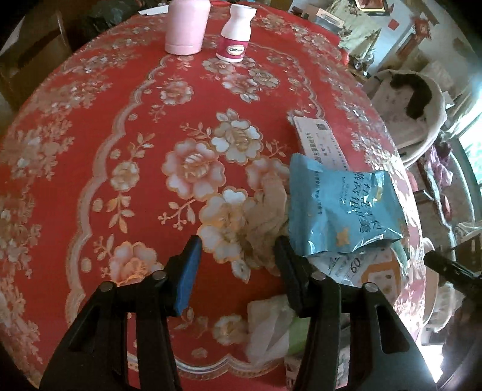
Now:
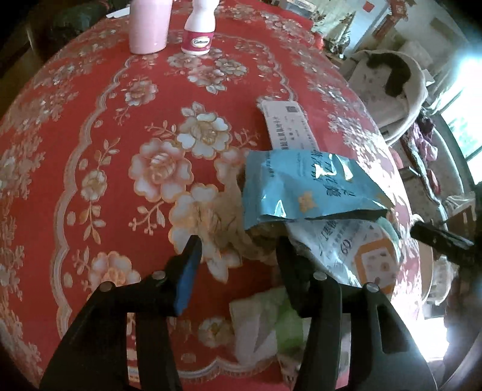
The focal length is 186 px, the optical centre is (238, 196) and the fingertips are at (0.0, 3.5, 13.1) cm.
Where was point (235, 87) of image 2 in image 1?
[267, 98]
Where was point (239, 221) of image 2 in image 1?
[265, 226]
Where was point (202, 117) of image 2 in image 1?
[236, 123]
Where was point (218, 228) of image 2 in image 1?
[245, 230]
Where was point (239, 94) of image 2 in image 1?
[270, 105]
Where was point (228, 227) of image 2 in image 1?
[255, 230]
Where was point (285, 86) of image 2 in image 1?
[313, 101]
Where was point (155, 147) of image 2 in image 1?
[189, 147]
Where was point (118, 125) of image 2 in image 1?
[153, 121]
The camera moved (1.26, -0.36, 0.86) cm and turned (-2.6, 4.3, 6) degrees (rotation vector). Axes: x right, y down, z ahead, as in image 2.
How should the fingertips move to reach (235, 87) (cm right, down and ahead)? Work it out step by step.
Match in image 1: (267, 98)
Lens distortion: too large to triangulate
Depth by eye ≈ 22.1 cm
Right of the camera ≈ -0.4 cm
Down from the camera ≈ -14.8 cm
Offset = (right, down, depth) - fingertips = (-0.4, -14.8, 22.1) - (0.0, 3.5, 13.1) = (-0.4, -18.3, 9.0) cm
Between the fingers? no
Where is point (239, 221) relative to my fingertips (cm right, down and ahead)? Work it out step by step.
Match in image 1: (265, 226)
Lens distortion: small
With the camera's turn undone = (265, 226) rotated by (2.6, -4.3, -6) degrees = (253, 215)
Disparity in x = 253 - 239 = 14 px
Pixels from centre = 253 - 238 = 15 px
Depth = (focal length · move right - pixels from centre · move ahead) / disparity = (186 · 1.26 - 15 · 0.86) / 14 = (234.36 - 12.9) / 14 = 221.46 / 14 = 15.8 cm
Right of the camera = (x - centre x) · depth / focal length = (239 - 238) · 15.8 / 186 = 0.1 cm
Down from the camera = (y - centre y) · depth / focal length = (221 - 196) · 15.8 / 186 = 2.1 cm
Offset = (right, down, depth) - fingertips = (0.1, 2.1, 15.8) - (0.0, 3.5, 13.1) = (0.1, -1.4, 2.7) cm
Between the fingers? no
